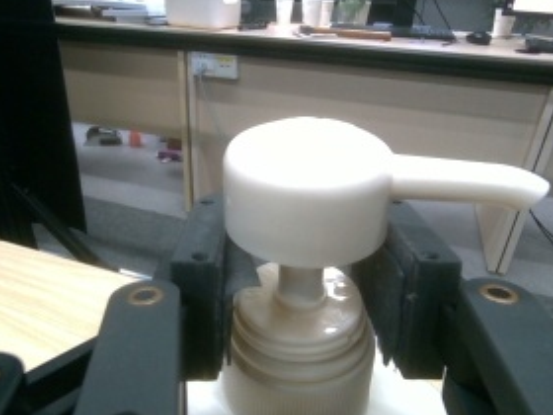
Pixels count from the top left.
Operator: longest dimension the spout @ (429,178)
Answer in millimeters.
Robot: Around 28 mm
